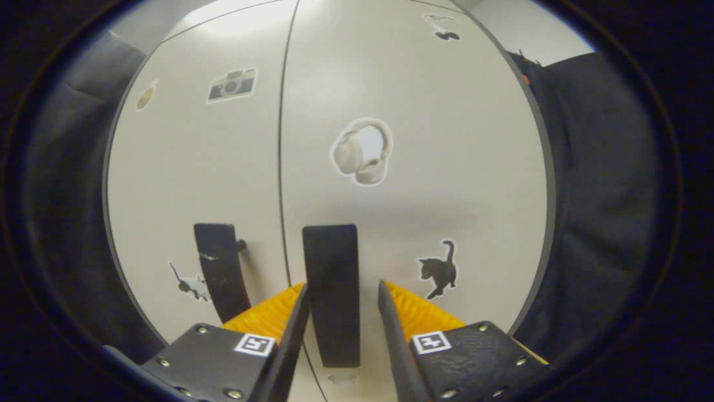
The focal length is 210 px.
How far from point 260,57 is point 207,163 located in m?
0.132

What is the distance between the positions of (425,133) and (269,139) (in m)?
0.126

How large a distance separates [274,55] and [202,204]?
0.175m

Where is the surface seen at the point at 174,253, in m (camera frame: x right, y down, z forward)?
(-0.185, 0.063, 0.146)

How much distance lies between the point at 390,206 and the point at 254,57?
0.210 m

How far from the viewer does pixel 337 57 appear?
0.148 m

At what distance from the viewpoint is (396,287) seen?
138mm

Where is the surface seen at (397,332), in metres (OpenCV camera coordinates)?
(0.020, 0.070, 0.079)

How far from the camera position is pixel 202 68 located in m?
0.139

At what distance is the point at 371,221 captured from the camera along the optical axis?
15.5cm

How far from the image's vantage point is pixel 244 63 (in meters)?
0.142

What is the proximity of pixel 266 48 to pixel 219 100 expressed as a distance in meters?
0.079

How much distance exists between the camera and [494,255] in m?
0.164

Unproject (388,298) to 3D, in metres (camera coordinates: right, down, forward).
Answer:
(0.021, 0.070, 0.120)

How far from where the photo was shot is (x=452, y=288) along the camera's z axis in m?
0.162

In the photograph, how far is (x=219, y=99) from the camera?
5.62 inches

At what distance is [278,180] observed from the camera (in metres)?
0.150

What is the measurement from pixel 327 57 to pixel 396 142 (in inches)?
4.46
